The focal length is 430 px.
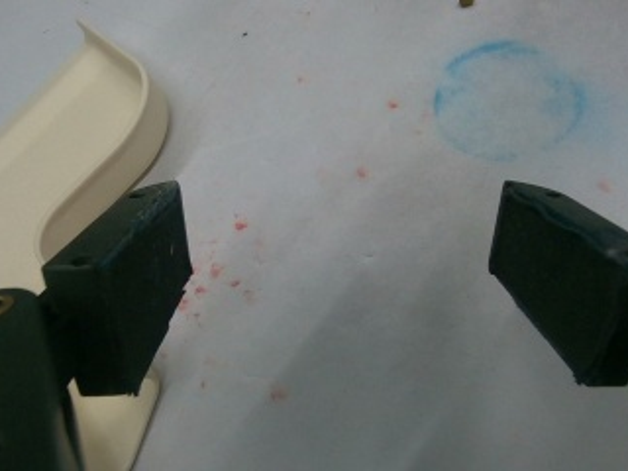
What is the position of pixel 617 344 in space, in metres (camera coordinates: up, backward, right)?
(-0.018, -0.071, 0.051)

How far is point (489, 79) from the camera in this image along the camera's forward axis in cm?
14.4

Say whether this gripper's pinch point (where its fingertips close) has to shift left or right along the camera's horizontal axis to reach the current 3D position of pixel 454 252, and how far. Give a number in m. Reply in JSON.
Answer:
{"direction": "right", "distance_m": 0.035}

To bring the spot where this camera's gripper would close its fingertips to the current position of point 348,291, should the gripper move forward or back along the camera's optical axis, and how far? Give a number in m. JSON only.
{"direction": "forward", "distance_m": 0.021}

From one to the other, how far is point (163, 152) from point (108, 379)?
0.120 m

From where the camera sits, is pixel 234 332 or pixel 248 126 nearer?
pixel 234 332

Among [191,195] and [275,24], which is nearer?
[191,195]

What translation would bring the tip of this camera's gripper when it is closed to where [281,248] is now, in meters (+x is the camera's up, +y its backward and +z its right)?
(-0.009, -0.034, -0.016)

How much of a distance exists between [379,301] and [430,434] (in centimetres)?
3.7

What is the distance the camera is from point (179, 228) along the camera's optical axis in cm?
10.3

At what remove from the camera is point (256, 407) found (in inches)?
4.84

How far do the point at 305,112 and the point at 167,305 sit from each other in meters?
0.096

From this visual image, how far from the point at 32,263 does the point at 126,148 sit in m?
0.062

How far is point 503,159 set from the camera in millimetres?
131

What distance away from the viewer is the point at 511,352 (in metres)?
0.109

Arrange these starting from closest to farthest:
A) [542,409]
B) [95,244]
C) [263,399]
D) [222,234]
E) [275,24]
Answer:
[95,244], [542,409], [263,399], [222,234], [275,24]

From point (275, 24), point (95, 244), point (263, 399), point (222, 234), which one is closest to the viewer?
point (95, 244)

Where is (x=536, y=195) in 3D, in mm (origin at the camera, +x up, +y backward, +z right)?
(8, -88, 46)

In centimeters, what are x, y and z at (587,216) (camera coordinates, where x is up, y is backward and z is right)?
(0.4, -7.9, 5.1)

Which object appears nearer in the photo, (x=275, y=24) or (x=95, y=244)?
(x=95, y=244)

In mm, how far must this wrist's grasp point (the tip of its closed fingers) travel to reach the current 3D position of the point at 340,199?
36

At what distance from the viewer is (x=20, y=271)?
0.170m

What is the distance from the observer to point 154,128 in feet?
0.552

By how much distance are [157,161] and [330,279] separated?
9.2 cm

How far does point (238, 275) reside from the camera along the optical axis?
0.467 feet

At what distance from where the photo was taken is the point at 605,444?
3.78 inches

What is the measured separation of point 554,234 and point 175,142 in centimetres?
14.6
